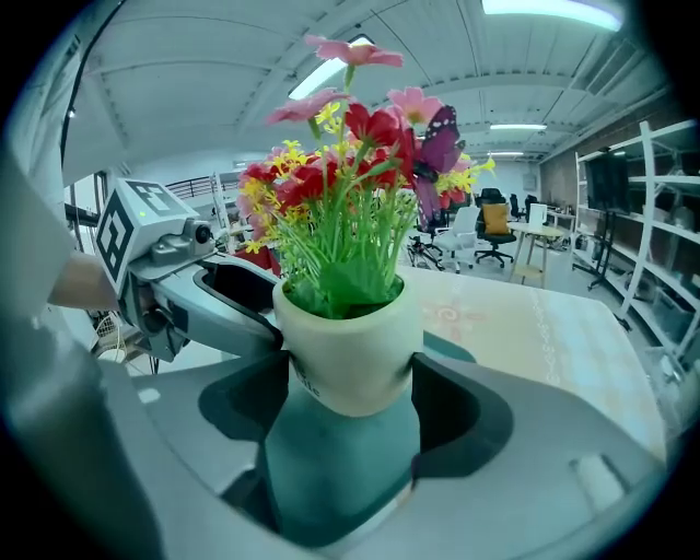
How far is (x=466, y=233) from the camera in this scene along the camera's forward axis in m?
1.681

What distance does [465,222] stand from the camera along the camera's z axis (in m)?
1.814

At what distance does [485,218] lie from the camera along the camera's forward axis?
184.8 cm

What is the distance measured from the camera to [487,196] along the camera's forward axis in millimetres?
1827

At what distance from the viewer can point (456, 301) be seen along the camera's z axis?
261mm

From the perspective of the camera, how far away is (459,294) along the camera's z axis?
276 mm

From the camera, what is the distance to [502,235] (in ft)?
5.546

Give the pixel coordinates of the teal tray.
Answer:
(340,470)
